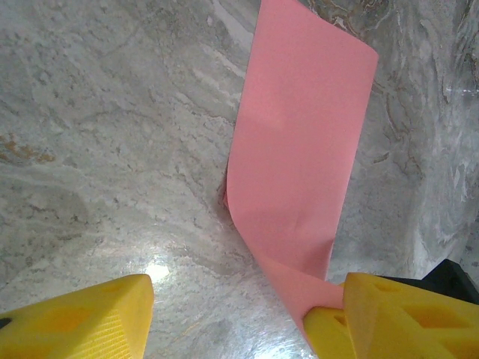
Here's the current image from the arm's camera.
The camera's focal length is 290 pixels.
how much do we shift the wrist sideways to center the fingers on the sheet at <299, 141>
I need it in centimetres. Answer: Maybe 2.9 centimetres to the right.
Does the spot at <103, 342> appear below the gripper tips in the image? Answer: Yes.
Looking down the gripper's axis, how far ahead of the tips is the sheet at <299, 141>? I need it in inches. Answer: Around 3.4 inches forward.
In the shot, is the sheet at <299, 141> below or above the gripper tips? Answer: The sheet at <299, 141> appears above the gripper tips in the shot.
